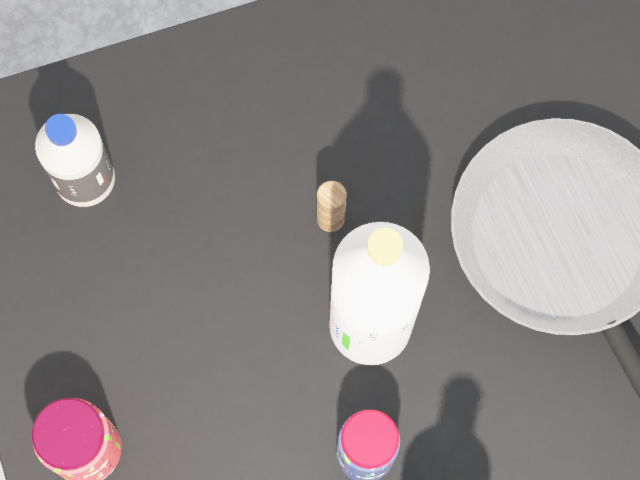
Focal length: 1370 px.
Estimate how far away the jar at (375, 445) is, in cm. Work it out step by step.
True size: about 5.8 cm
Edges: (338, 445), (399, 445)
Apparent size = 399 - 338 = 61 px
Distance from the camera = focal length * true size / apparent size = 1370 * 5.8 / 61 = 130.3 cm
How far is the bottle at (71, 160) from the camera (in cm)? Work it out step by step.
True size: about 6.4 cm
Edges: (47, 173), (103, 145)
Apparent size = sqrt((103 - 47)^2 + (173 - 145)^2) = 63 px
Distance from the camera = focal length * true size / apparent size = 1370 * 6.4 / 63 = 139.2 cm
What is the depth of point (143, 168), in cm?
151.6
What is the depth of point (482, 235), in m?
1.49
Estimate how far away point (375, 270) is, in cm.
119.2
